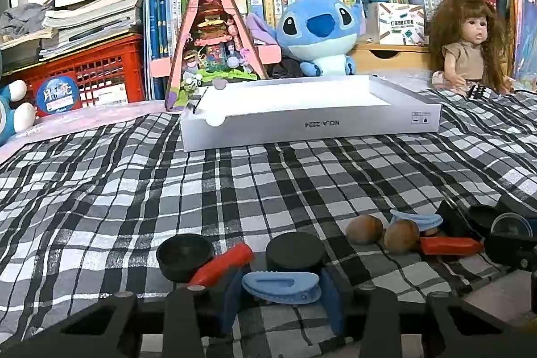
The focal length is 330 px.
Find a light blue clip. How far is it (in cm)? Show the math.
Position in the image: (282, 287)
Opposite edges: (281, 304), (282, 272)
Apparent size = √((282 − 281)² + (304 − 272)²) = 32 px
Real size ≈ 1.5 cm
Distance = focal length × real size ÷ apparent size = 330 × 1.5 ÷ 32 = 15.5 cm
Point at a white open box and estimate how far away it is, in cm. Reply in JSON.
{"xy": [308, 126], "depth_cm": 34.4}
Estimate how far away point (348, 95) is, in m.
0.53
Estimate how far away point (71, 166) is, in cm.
32.8
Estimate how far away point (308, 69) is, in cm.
56.1
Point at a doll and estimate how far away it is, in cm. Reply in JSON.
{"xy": [471, 46], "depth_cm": 57.0}
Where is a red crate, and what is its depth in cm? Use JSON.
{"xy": [94, 73], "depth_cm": 54.3}
